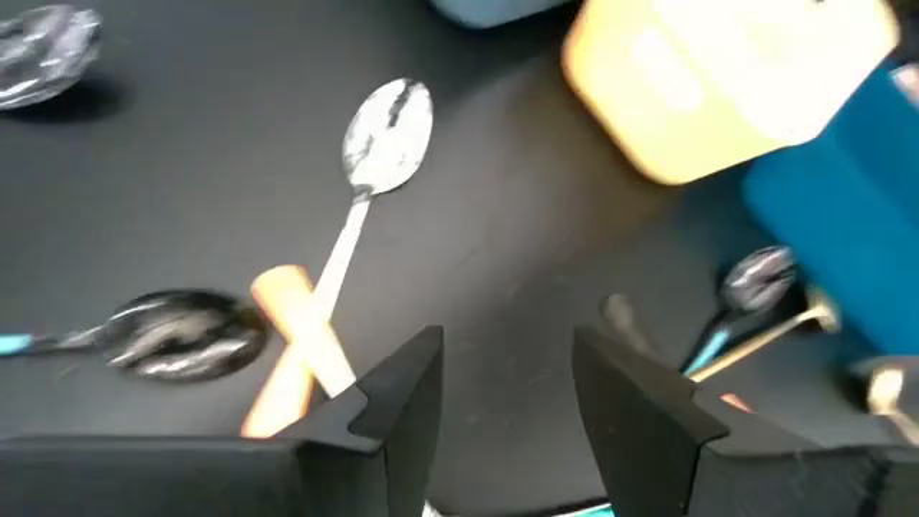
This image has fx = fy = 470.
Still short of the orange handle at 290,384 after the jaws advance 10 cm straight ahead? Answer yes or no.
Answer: No
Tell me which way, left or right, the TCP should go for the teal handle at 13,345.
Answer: Left
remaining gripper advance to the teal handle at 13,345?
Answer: 4.2 cm
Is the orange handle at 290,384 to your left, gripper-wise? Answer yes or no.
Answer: Yes
